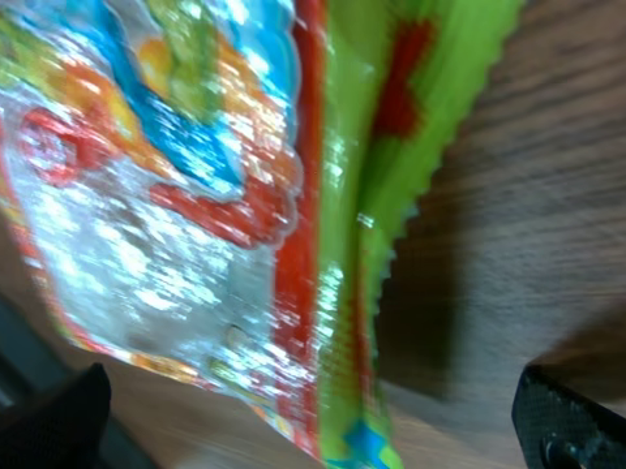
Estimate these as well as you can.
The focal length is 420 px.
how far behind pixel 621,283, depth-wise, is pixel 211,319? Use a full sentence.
The depth offset of pixel 211,319 relative to pixel 621,283 is 2.3 centimeters.
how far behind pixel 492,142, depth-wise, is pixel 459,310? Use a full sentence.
The depth offset of pixel 459,310 relative to pixel 492,142 is 2.5 centimeters.
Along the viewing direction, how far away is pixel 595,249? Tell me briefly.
The range from the camera to pixel 595,249 is 7.3 centimeters.
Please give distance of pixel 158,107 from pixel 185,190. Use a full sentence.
The segment joining pixel 158,107 and pixel 185,190 has a length of 1.6 centimeters.
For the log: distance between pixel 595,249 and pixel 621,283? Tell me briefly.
The distance separating pixel 595,249 and pixel 621,283 is roughly 0.8 centimeters.
